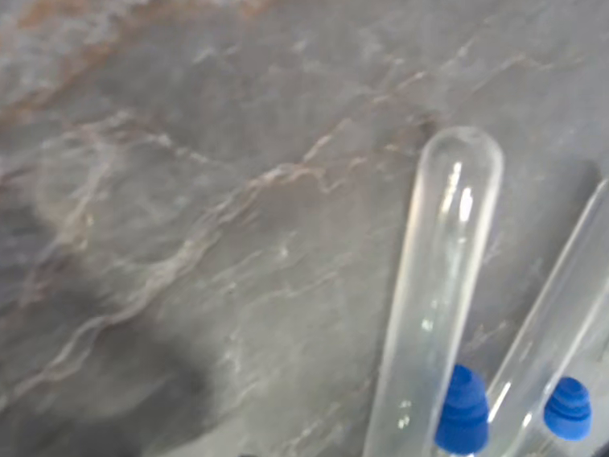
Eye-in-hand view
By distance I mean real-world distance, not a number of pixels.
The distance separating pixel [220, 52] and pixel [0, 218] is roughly 3.3cm.
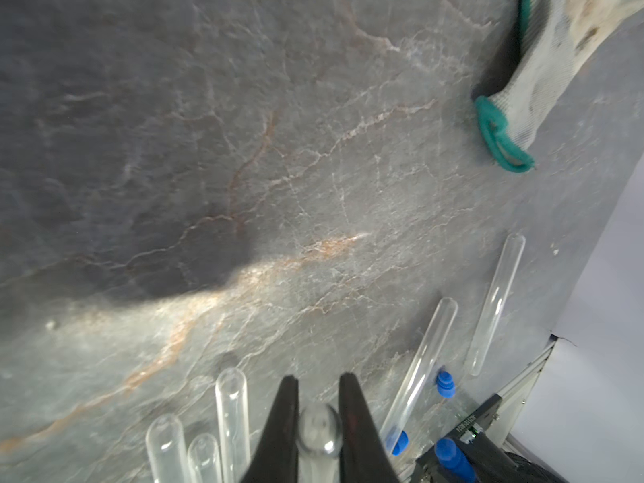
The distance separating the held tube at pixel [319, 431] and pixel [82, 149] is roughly 9.1cm.
